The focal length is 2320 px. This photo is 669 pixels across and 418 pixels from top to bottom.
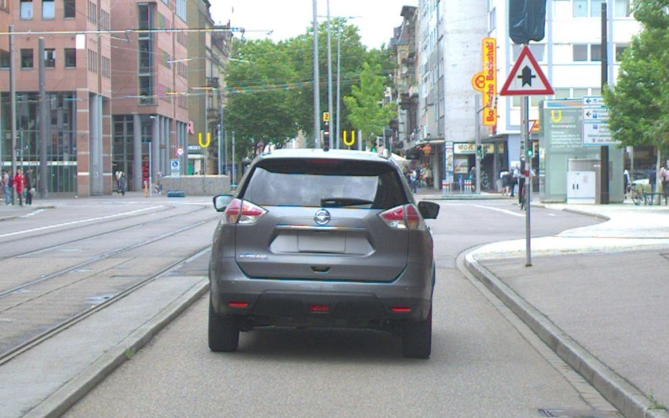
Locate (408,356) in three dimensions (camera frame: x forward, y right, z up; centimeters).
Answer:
(1793, 57, -114)

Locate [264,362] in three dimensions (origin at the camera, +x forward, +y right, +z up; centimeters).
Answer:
(1693, -51, -112)

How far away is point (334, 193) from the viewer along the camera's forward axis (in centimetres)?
1769

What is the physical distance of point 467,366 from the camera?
56.1ft

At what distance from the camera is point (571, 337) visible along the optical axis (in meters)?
20.5

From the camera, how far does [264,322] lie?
18441 mm

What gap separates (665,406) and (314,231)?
4146 millimetres

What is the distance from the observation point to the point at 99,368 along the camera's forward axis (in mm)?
15208

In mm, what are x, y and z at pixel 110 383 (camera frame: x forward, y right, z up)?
(14885, -1435, -1109)

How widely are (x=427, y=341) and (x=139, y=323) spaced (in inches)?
99.7

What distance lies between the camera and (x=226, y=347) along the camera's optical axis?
1803 centimetres

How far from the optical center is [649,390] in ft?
49.0

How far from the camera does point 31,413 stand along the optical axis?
12.4 meters

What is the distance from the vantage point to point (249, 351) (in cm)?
1763
